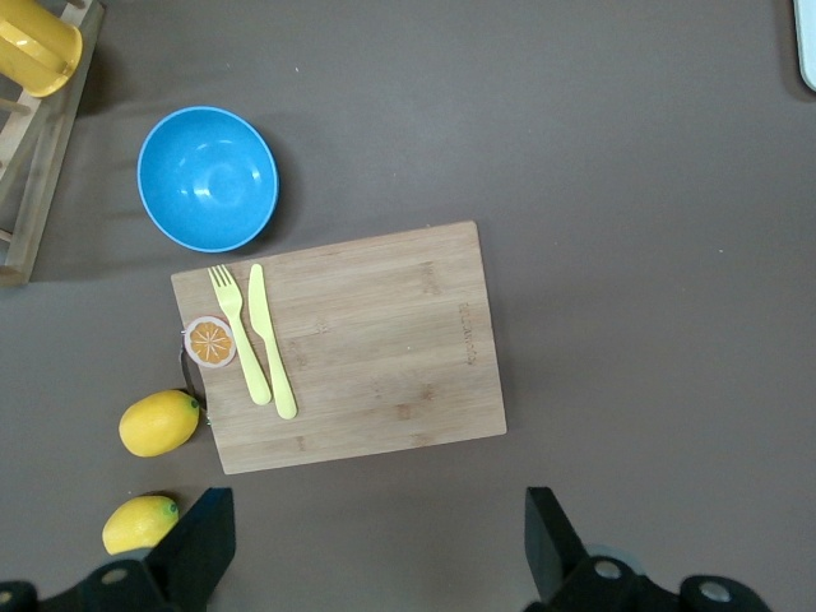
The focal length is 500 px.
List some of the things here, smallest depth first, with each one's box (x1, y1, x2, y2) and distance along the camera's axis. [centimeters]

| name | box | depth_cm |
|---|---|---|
| yellow mug | [0, 0, 83, 97] | 40.9 |
| wooden rack | [0, 0, 105, 287] | 47.3 |
| blue bowl | [138, 106, 279, 252] | 50.4 |
| yellow lemon | [119, 390, 200, 456] | 51.9 |
| yellow fork | [208, 265, 272, 405] | 52.2 |
| yellow knife | [249, 264, 297, 419] | 52.9 |
| wooden cutting board | [172, 222, 506, 474] | 53.2 |
| orange slice | [184, 316, 236, 368] | 53.5 |
| yellow lemon | [102, 496, 178, 555] | 54.7 |

